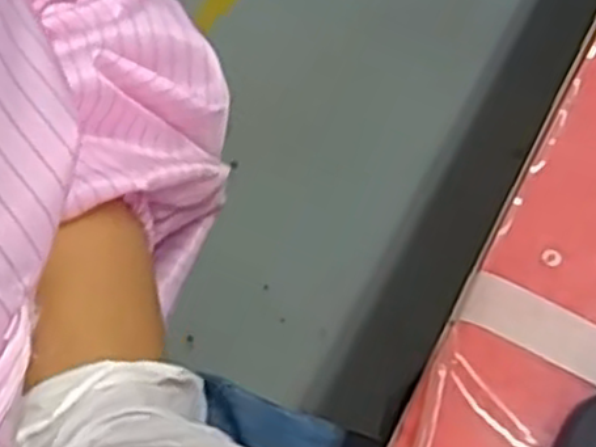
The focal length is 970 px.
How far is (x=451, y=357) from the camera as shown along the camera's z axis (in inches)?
12.14

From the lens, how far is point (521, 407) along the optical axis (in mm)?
300

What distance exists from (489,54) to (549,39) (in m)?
0.111

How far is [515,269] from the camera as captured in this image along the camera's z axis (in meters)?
0.326

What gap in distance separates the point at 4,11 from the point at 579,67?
25.9 centimetres

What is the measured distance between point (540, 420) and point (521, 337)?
1.08 inches

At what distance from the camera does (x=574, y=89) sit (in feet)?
1.208

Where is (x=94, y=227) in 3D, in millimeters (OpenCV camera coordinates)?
(-56, 1, 266)

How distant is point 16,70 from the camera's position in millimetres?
167

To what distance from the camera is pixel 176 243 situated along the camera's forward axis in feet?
1.074

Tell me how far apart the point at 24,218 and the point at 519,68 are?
1566 mm

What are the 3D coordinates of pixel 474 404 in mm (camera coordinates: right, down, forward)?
(54, 55, 298)

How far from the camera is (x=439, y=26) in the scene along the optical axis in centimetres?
173.4

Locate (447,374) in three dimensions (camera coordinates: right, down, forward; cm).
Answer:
(4.6, 4.6, 30.2)

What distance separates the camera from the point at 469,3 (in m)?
1.705

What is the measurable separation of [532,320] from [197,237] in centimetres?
11.4

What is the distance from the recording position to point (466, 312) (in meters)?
0.320
